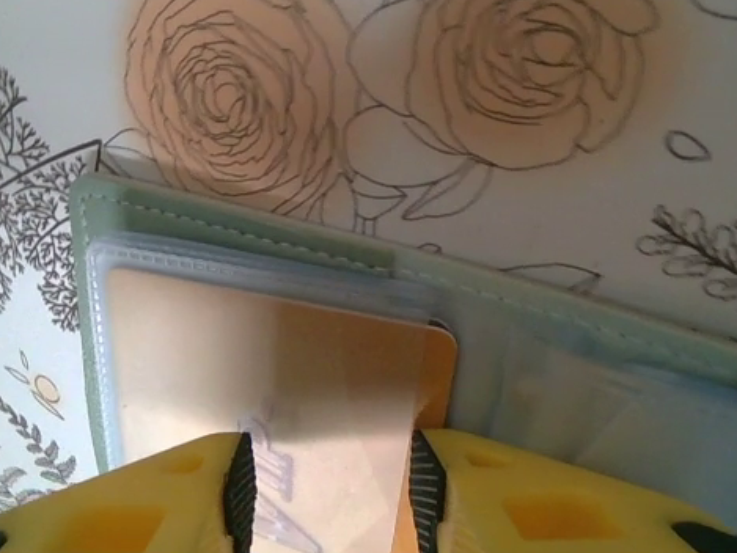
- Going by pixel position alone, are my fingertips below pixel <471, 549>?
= no
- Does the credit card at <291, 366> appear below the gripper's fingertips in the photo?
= no
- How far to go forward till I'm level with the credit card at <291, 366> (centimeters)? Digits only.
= 0.8
